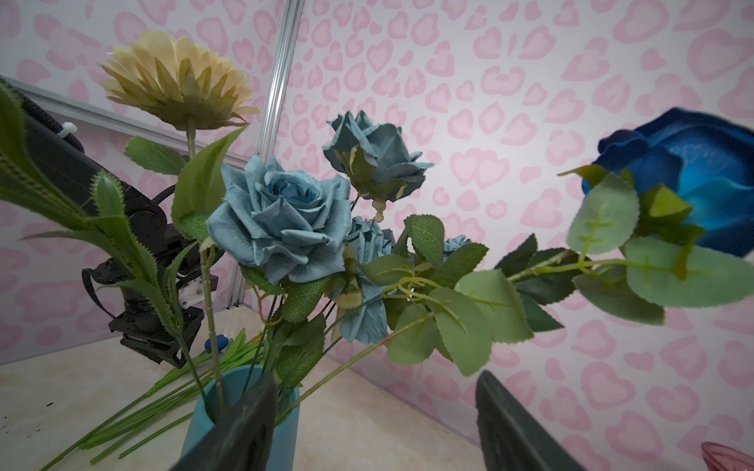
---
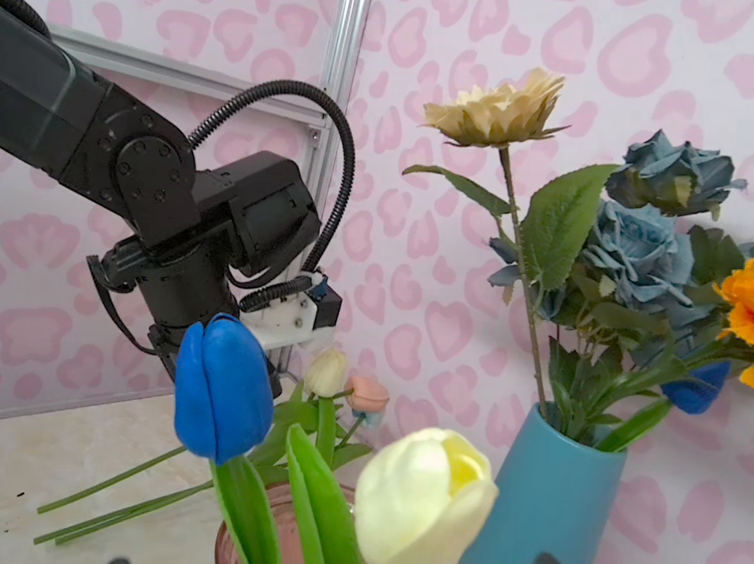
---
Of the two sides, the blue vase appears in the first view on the left.
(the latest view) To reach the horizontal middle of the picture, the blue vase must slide left.
